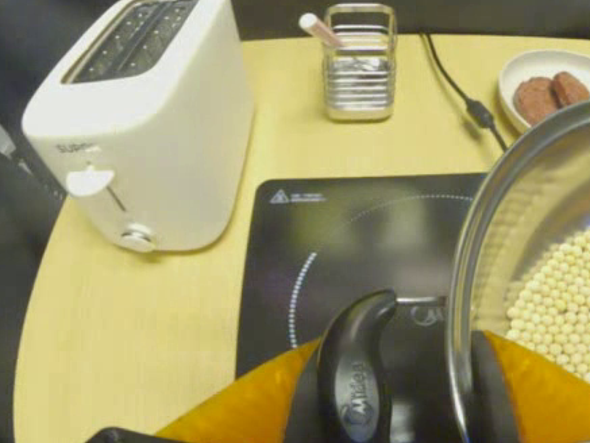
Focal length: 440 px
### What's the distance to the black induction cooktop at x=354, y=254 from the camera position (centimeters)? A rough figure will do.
That's 29 centimeters.

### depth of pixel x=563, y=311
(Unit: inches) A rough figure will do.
About 7 inches from the camera.

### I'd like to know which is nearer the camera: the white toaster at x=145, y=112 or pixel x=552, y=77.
Closer: the white toaster at x=145, y=112

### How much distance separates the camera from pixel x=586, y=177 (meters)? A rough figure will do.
Approximately 0.19 meters.

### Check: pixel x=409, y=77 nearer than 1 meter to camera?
yep

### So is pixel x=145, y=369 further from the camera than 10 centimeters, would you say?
yep

